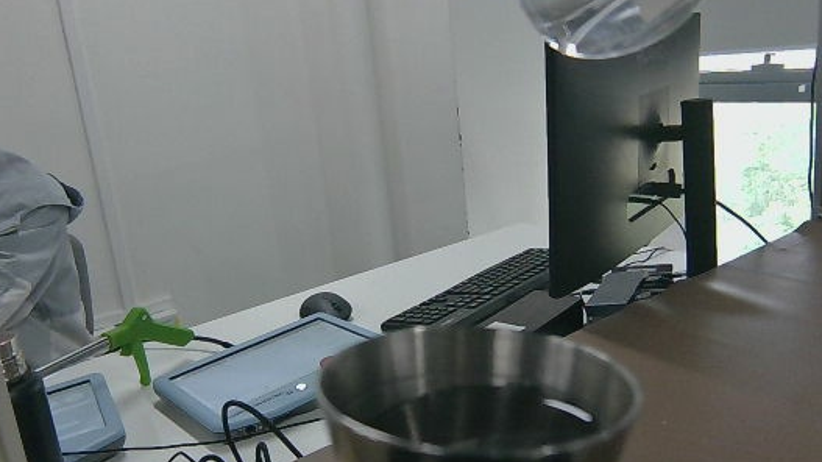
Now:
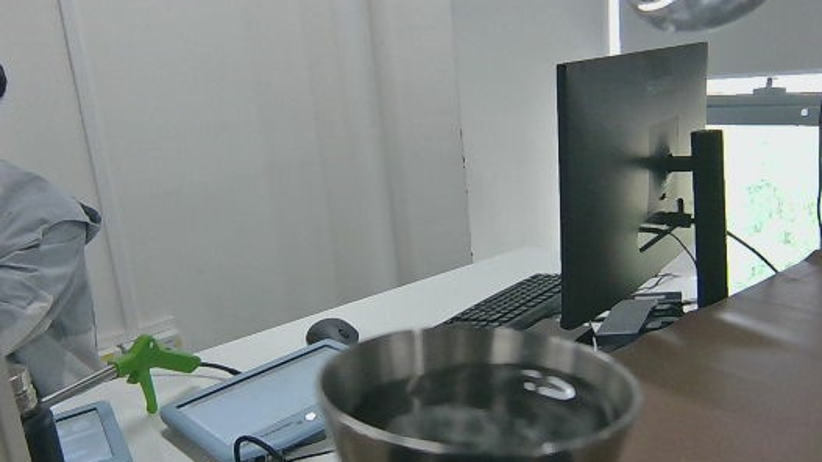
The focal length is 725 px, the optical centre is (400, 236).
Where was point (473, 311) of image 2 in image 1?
[465, 285]
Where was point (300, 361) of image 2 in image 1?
[292, 334]
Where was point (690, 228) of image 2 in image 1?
[680, 199]
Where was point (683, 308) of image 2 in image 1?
[674, 279]
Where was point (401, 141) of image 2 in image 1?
[397, 118]
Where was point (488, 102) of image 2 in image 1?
[484, 78]
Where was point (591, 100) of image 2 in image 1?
[579, 68]
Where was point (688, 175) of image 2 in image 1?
[678, 145]
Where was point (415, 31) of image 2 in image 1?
[411, 8]
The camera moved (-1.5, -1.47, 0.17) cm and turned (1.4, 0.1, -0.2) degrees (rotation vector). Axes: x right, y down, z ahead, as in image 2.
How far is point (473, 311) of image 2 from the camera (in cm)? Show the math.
In image 1: (465, 285)
Lens distortion: small
Without the rotation = (465, 285) rotated by (-1.4, -0.1, 0.2) degrees = (464, 303)
Shift in x = 464 - 473 = -9 px, too small to triangulate
Depth by eye ≈ 127.8 cm
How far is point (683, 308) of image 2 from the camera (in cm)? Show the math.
In image 1: (674, 279)
Lens distortion: small
Without the rotation = (674, 279) rotated by (-1.4, -0.1, 0.2) degrees = (673, 298)
Shift in x = 673 - 683 = -10 px
Pixels from centre = 673 - 400 = 273 px
Depth = (focal length × move right - pixels from centre × move ahead) / shift = (725 × (-1.5) - 273 × 0.17) / (-10) = (-1087.5 - 46.41) / (-10) = -1133.91 / (-10) = 113.4 cm
